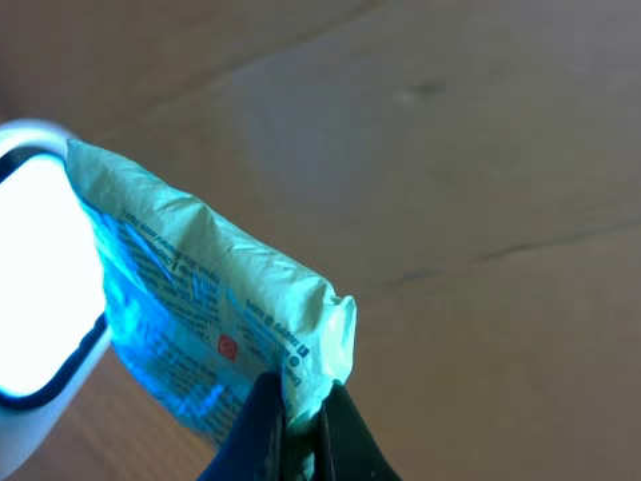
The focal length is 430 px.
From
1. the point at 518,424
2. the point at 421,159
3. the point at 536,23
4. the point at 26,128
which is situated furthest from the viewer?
the point at 518,424

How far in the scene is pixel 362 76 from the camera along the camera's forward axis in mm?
212

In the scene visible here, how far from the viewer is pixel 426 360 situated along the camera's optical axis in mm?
274

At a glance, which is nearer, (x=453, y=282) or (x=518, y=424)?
(x=453, y=282)

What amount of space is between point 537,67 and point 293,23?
0.116 metres

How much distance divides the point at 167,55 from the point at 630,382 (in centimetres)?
31.9

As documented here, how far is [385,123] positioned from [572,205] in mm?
103

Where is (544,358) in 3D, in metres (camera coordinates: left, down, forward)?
(-0.133, 0.070, 0.258)

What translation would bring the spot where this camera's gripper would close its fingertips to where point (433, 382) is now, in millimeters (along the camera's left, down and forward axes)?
(-74, 57, 185)

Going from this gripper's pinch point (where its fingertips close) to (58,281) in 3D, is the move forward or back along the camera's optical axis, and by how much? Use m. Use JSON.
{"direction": "forward", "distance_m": 0.068}

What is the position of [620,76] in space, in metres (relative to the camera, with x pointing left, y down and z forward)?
(-0.133, -0.072, 0.192)

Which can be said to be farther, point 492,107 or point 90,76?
point 90,76

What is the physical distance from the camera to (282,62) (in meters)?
0.217

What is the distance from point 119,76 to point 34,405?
0.171 metres

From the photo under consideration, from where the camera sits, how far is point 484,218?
0.230m

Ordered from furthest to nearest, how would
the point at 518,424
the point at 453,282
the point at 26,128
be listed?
the point at 518,424 > the point at 453,282 > the point at 26,128

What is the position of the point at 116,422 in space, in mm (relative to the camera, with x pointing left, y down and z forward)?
(122, 109, 256)

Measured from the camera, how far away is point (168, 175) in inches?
10.02

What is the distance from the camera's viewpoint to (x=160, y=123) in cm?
24.2

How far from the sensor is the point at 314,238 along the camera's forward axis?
9.96 inches

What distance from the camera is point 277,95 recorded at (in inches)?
8.82

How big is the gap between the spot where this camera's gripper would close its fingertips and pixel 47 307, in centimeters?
12.0

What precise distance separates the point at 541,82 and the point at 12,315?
0.238 m

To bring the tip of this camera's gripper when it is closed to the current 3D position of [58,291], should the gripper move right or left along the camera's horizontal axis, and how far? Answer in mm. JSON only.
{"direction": "left", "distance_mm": 99}

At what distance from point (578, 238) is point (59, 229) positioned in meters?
0.242

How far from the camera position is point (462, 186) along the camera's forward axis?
0.225m
